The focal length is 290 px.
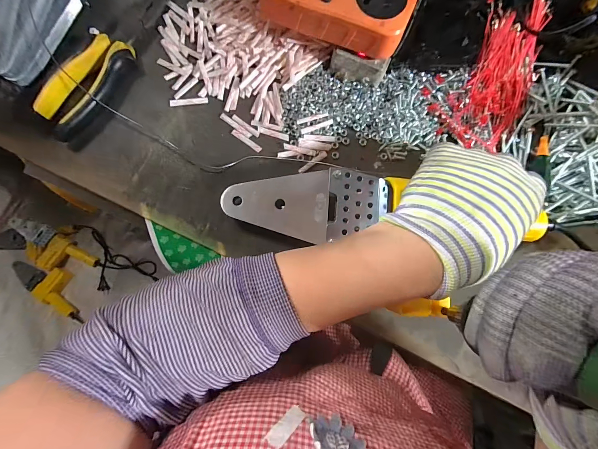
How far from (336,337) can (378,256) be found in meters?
0.189

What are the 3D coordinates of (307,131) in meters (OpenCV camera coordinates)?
(0.008, -0.091, 0.282)

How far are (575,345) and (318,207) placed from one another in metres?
0.177

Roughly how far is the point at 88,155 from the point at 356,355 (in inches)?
13.49

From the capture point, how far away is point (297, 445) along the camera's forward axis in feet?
0.536

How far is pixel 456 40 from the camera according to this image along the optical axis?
0.923 feet

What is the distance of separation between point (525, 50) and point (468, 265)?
22.7cm

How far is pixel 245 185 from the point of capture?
25.0 cm

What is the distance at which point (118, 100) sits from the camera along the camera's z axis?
271 millimetres

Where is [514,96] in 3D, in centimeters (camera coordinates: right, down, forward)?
(20.4, -12.2, 27.4)

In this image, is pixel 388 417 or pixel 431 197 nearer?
pixel 431 197

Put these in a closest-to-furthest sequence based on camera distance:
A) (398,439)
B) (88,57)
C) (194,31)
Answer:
(398,439) < (88,57) < (194,31)

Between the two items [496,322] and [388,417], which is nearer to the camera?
[496,322]

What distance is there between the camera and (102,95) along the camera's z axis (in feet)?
0.856

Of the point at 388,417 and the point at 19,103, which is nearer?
the point at 388,417

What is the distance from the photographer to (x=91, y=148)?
26.8 centimetres

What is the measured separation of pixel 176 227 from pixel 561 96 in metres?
0.395

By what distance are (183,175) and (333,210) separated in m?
0.145

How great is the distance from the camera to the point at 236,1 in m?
0.283

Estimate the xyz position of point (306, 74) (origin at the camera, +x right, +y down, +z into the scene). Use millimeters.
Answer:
(8, -149, 287)

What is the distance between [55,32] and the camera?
0.858 feet

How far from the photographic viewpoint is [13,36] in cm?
24.0

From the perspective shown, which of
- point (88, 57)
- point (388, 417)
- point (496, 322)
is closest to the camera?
point (496, 322)
